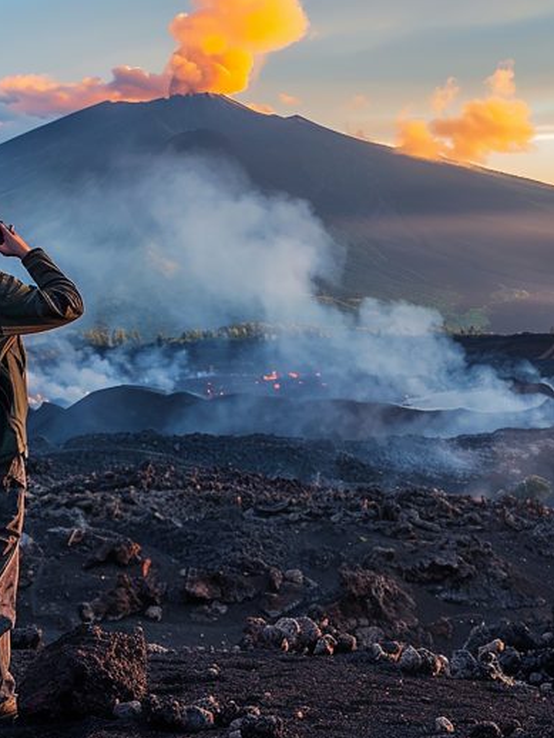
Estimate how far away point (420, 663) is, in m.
5.188
